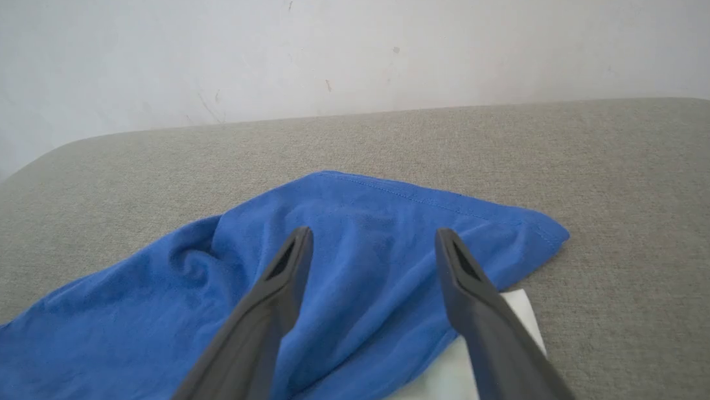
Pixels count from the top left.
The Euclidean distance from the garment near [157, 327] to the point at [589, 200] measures 32.4 cm.
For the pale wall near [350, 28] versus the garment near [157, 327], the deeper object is the pale wall.
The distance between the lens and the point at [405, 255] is 21.8 cm.
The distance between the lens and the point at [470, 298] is 7.8 cm.
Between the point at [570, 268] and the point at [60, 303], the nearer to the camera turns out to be the point at [570, 268].
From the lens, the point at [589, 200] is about 23.8 cm away.
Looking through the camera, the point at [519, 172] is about 27.6 cm away.
